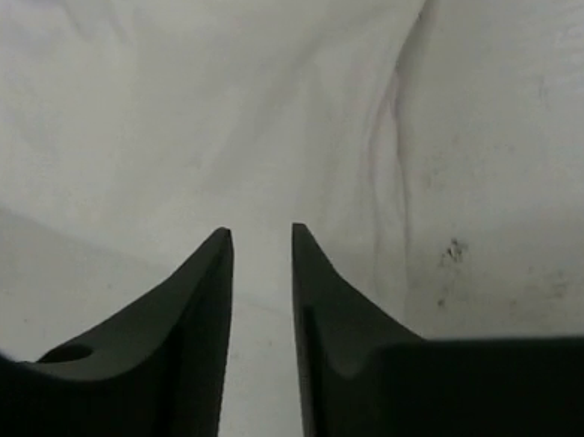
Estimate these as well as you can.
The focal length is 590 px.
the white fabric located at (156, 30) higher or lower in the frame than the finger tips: Higher.
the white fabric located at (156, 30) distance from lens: 0.260 m.
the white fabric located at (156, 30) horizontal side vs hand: Left.
